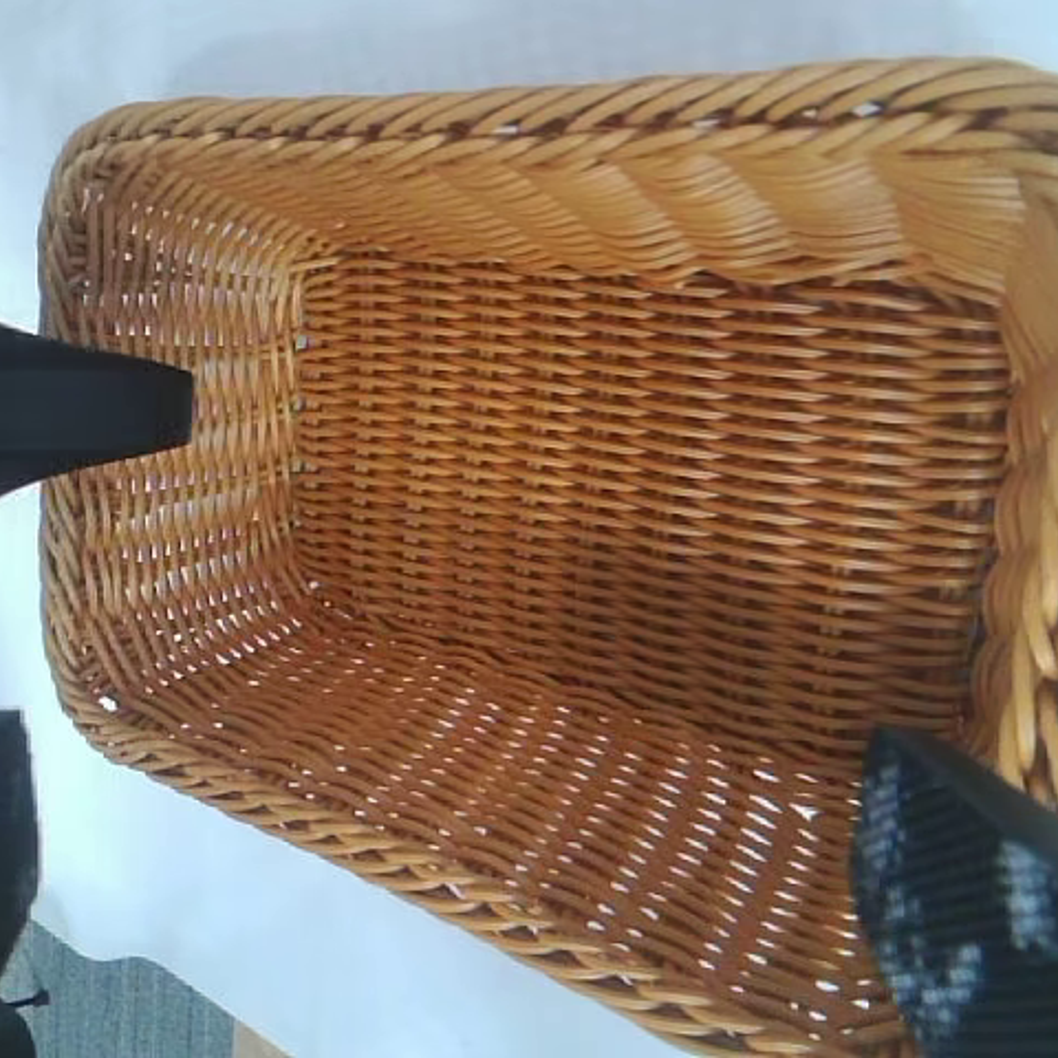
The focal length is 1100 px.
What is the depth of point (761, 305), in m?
0.278
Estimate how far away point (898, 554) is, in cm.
26.9
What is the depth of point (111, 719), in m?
0.341
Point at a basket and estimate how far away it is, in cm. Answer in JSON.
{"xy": [671, 430], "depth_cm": 29.8}
